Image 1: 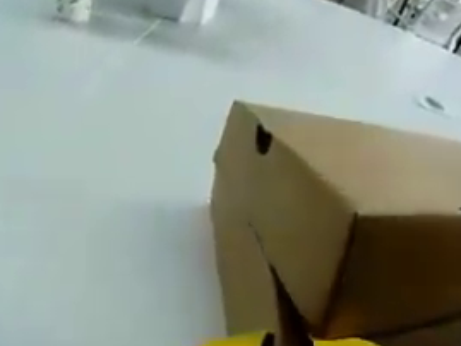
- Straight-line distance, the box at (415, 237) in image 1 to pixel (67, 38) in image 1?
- ~496 mm.
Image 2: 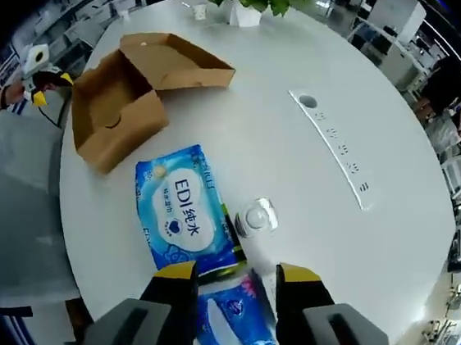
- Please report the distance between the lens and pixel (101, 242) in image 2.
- ~221 mm.
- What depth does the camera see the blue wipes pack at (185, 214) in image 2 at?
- ~209 mm.
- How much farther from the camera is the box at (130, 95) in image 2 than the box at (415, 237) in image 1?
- 241 mm.
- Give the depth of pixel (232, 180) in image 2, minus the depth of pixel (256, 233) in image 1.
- 109 mm.
